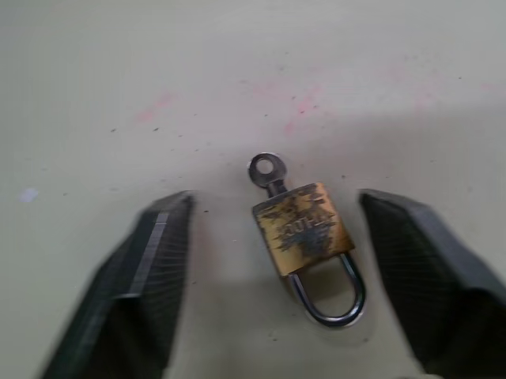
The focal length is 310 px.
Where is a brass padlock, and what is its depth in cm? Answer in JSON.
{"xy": [299, 223], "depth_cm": 9.3}
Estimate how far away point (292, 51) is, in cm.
13.5
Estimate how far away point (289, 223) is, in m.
0.093
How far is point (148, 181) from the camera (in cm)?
11.4
